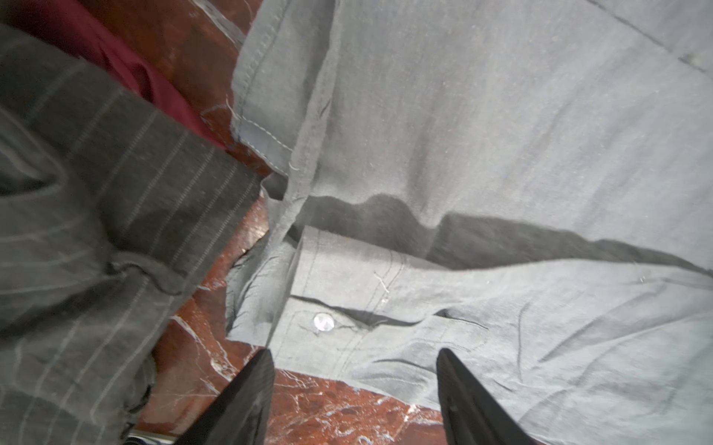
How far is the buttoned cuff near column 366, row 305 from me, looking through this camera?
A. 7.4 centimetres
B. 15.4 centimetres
B
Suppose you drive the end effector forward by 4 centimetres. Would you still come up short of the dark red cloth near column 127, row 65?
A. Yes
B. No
A
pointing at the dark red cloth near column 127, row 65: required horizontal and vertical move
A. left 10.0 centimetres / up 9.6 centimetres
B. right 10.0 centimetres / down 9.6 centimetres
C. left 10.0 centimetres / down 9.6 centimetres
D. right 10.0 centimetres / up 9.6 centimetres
A
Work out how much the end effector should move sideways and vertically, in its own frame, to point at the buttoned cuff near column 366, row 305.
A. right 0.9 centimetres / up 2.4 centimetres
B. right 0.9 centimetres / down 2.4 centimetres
B
